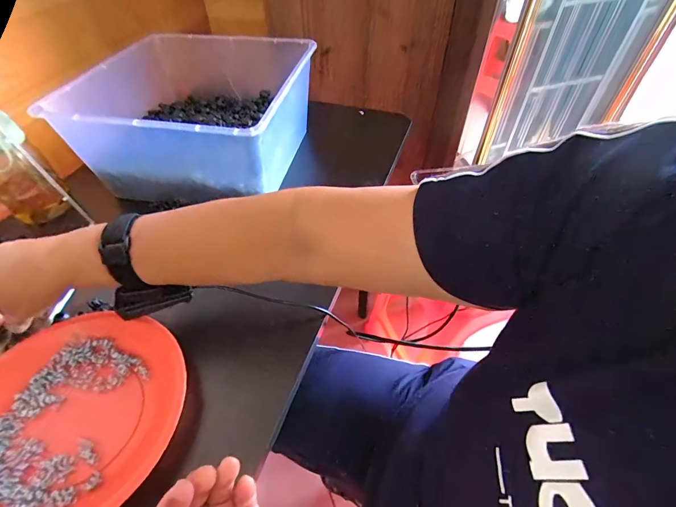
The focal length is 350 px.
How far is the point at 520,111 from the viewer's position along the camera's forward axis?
0.819 metres

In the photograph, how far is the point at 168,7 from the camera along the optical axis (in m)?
0.770

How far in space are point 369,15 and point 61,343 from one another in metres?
0.701

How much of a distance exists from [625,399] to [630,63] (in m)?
0.916

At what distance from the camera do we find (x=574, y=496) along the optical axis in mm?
176

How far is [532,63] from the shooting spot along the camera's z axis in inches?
28.57

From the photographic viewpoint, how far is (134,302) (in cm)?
33.7

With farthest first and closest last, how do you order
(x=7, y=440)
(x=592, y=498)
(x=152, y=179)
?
1. (x=152, y=179)
2. (x=7, y=440)
3. (x=592, y=498)

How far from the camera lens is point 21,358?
1.118 feet

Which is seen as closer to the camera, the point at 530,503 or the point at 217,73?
the point at 530,503

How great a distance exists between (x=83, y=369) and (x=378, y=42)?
760mm

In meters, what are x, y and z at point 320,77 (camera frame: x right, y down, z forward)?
(-0.042, -0.414, 0.818)

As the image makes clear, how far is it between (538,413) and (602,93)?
36.83 inches

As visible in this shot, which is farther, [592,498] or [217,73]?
[217,73]

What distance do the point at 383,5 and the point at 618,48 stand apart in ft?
1.680

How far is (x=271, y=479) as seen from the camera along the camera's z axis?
98.8 centimetres

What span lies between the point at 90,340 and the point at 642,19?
3.524ft

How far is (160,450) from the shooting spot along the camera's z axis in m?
0.284

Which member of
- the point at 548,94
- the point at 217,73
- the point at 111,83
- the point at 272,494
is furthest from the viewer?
the point at 272,494

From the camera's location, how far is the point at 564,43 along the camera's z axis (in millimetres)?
701

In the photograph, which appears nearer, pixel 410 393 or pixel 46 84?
pixel 410 393

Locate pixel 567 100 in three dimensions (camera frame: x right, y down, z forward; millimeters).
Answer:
(534, -357, 813)

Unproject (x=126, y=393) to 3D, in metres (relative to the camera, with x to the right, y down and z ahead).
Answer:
(-0.203, 0.134, 0.336)
